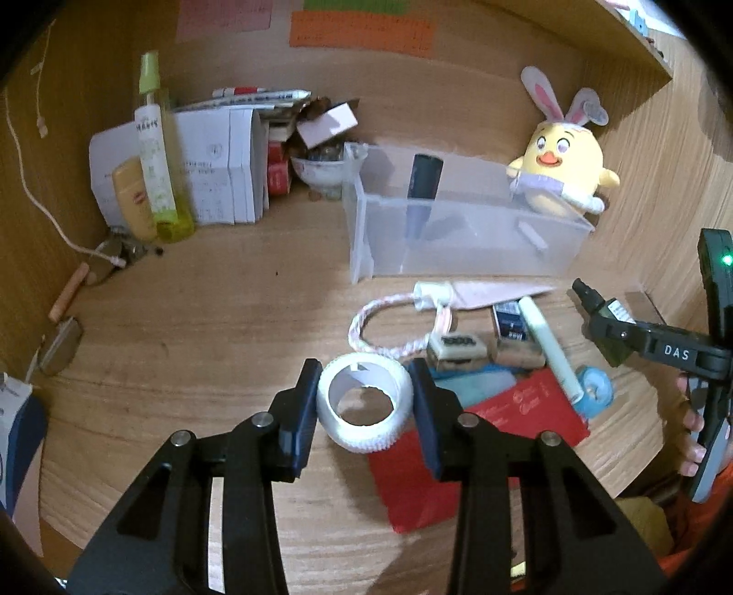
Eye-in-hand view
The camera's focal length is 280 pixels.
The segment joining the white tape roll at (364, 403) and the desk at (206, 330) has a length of 128 millimeters.
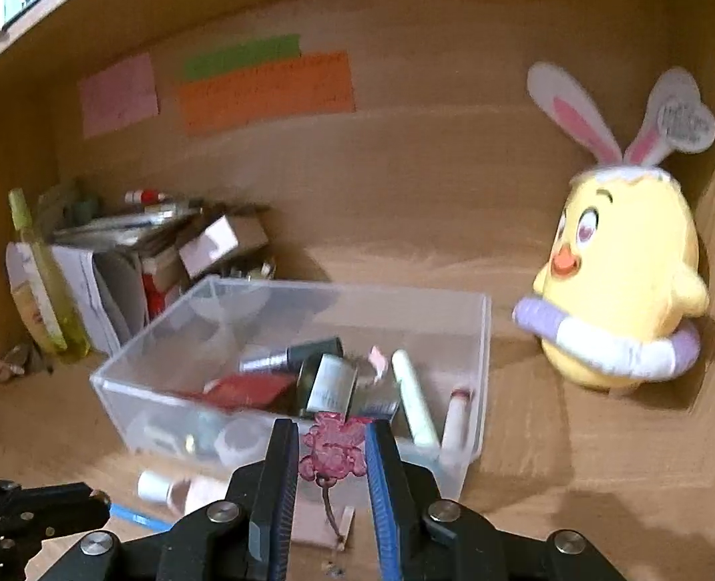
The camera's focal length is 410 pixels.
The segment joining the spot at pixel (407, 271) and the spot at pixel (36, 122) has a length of 582 millimeters.
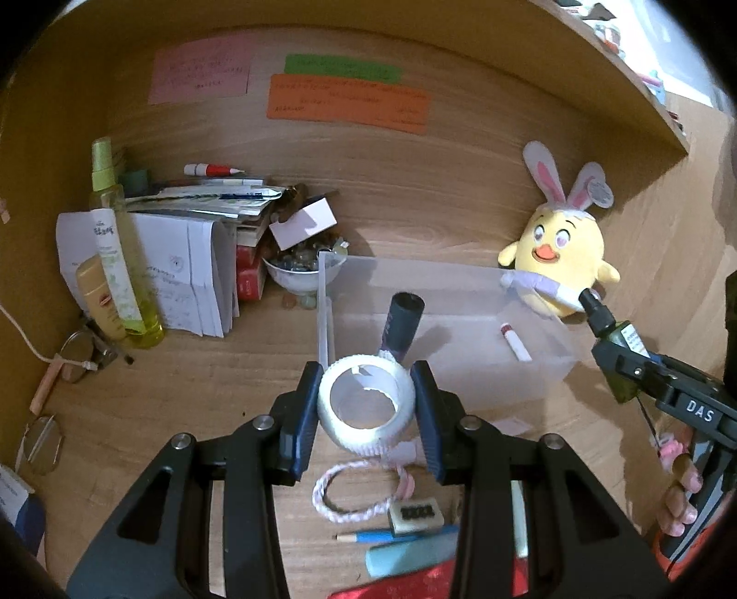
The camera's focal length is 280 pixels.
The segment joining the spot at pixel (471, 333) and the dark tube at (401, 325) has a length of 170 millimeters.
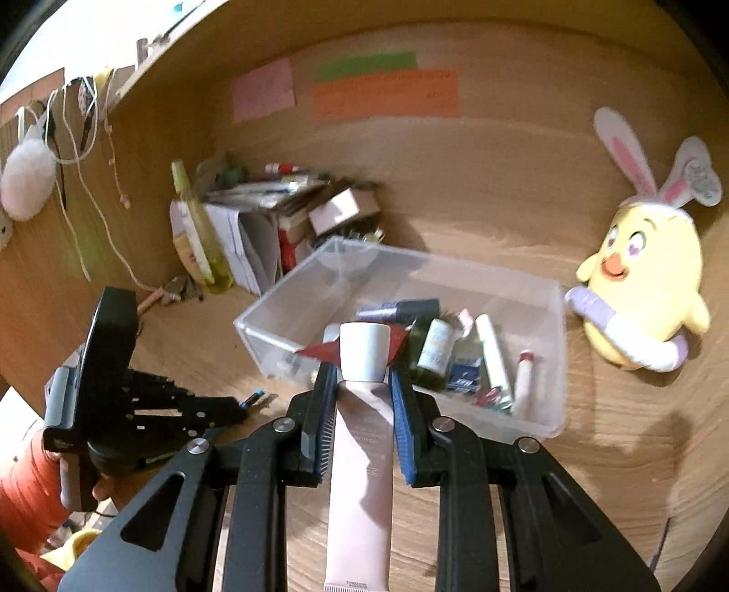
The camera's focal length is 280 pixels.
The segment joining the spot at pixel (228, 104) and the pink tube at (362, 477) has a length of 579 millimeters.
